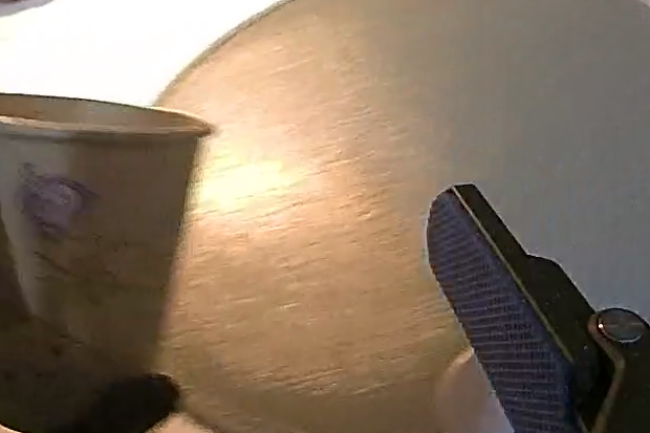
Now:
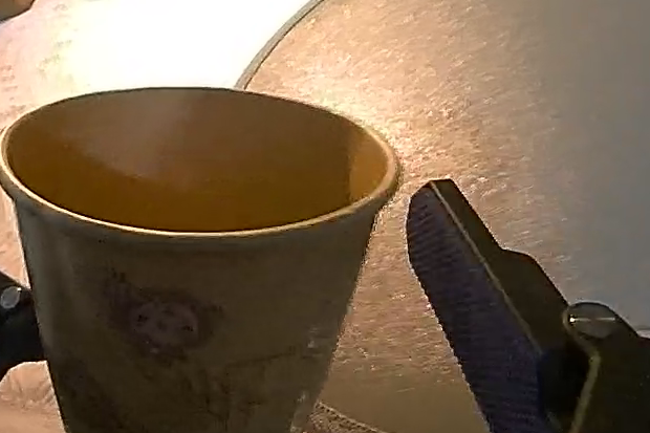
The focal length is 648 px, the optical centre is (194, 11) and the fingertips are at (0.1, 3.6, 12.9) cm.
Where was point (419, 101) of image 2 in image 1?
[307, 134]
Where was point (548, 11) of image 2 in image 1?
[433, 53]
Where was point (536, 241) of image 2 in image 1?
[411, 257]
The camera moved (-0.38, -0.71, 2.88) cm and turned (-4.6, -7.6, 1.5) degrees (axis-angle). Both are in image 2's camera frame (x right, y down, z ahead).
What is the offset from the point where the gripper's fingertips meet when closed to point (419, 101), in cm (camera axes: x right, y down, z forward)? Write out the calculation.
Match in image 1: (307, 134)
Lens distortion: too large to triangulate
Depth ≈ 28.9 cm
Right of the camera ≈ 10.6 cm
Down from the camera ≈ 4.2 cm
From the fingertips = (right, down, depth) − fingertips = (10.6, 4.2, 28.9) − (0.1, 3.6, 12.9) = (10.5, 0.6, 16.0) cm
Between the fingers? no
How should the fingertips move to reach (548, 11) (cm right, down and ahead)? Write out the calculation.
Match in image 1: (433, 53)
Lens distortion: too large to triangulate
Depth ≈ 28.6 cm
Right of the camera ≈ 17.6 cm
Down from the camera ≈ 0.0 cm
From the fingertips = (right, down, depth) − fingertips = (17.6, 0.0, 28.6) − (0.1, 3.6, 12.9) = (17.5, -3.6, 15.7) cm
Between the fingers? no
